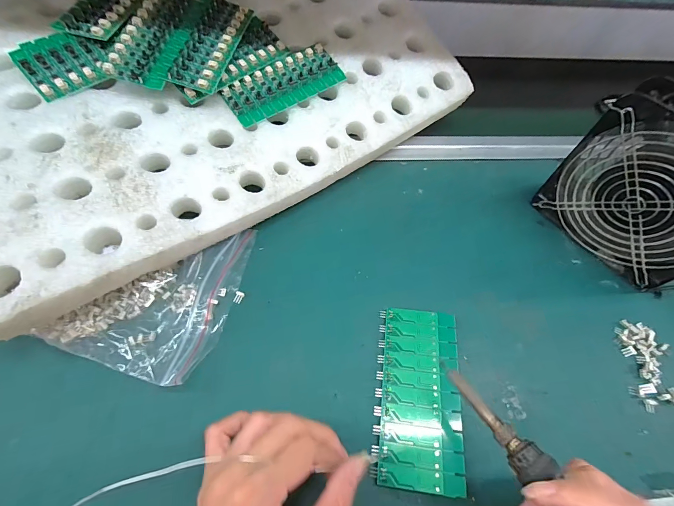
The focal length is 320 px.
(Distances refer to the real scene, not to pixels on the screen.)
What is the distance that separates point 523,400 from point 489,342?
0.053 metres

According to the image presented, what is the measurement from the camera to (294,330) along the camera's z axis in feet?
1.081

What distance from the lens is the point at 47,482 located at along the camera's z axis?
0.728 feet

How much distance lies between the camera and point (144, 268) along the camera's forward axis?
0.912 feet

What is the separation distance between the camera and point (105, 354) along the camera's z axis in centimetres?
25.7

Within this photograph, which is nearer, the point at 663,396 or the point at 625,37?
the point at 663,396

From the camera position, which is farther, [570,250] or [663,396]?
[570,250]

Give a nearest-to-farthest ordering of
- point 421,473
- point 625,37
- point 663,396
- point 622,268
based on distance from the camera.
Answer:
point 421,473 < point 663,396 < point 622,268 < point 625,37

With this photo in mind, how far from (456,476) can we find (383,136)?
33.8 cm

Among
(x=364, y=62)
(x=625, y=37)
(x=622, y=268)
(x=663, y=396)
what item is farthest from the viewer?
(x=625, y=37)

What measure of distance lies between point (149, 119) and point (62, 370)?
0.246m

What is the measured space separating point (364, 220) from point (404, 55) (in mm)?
223

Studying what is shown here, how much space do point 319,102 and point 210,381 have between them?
317mm

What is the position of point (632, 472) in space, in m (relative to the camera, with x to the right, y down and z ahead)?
(0.234, 0.173, 0.253)

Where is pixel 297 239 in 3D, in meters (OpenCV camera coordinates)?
(-0.044, -0.015, 0.356)

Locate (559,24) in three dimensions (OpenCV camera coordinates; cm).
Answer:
(35.0, -35.9, 50.3)

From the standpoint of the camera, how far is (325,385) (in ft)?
1.058

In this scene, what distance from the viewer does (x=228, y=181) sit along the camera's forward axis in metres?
0.321

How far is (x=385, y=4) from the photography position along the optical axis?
0.421m

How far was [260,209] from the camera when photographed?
324 millimetres

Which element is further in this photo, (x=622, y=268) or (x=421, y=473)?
(x=622, y=268)

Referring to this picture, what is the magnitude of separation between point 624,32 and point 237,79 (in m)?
0.594

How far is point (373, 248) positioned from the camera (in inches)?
14.43
